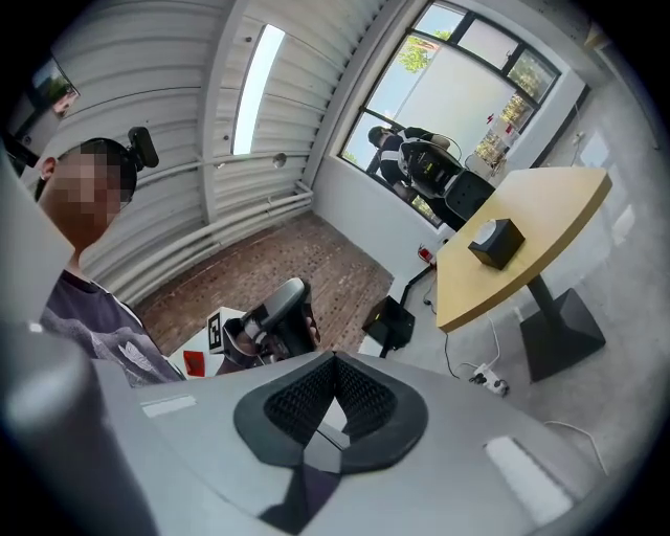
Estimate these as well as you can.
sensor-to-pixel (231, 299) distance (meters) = 1.53
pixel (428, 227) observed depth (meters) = 2.22
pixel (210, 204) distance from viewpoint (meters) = 1.41
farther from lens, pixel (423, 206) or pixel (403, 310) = pixel (423, 206)
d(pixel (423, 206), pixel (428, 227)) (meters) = 0.41
